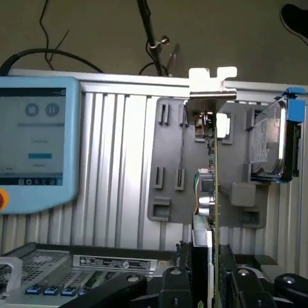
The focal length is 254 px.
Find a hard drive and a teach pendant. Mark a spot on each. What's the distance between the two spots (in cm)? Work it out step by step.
Hard drive: at (271, 145), depth ≈ 33.1 cm
Teach pendant: at (23, 141), depth ≈ 41.9 cm
Difference across the image ≈ 38.3 cm
Depth difference = 41.9 - 33.1 = 8.8 cm
Straight-line distance = √(difference across the image² + depth difference²) = √(38.3² + 8.8²) = 39.3 cm
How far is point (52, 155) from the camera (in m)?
0.42
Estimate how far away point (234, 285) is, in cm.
10.0
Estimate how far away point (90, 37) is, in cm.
137.0
